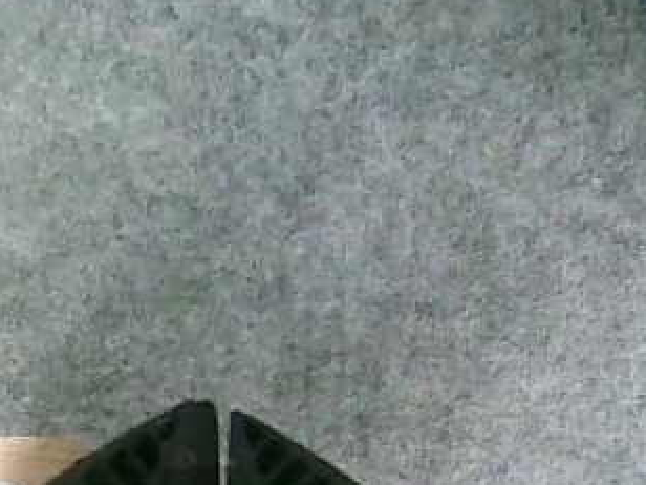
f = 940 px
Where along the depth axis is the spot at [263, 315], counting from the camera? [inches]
8.5
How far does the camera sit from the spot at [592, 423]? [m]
0.231
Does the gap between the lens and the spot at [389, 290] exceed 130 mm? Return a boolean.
True
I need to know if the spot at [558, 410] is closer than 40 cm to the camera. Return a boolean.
True
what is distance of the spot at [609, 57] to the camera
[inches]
7.9
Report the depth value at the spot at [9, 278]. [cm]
21.0
